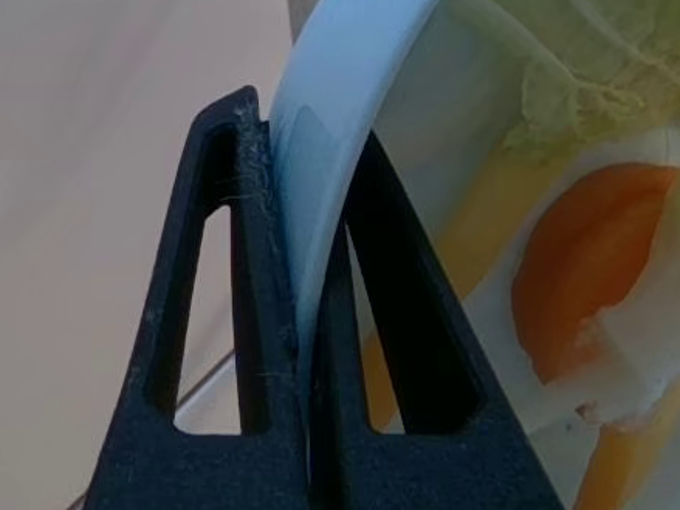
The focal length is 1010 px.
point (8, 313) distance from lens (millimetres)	297
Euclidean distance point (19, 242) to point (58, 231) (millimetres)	22
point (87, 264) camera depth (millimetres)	338
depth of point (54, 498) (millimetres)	323
